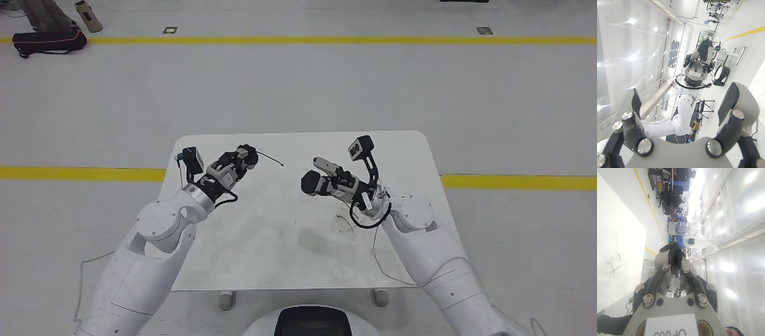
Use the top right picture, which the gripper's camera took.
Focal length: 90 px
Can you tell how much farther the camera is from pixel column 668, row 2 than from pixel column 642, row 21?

3.6 ft.

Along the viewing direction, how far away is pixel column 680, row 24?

28.0 ft.

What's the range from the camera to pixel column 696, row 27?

26.9 ft.

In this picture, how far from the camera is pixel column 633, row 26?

17.6 ft.

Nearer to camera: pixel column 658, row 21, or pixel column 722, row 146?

Pixel column 722, row 146.

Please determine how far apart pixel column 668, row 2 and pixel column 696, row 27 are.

9.7 ft.

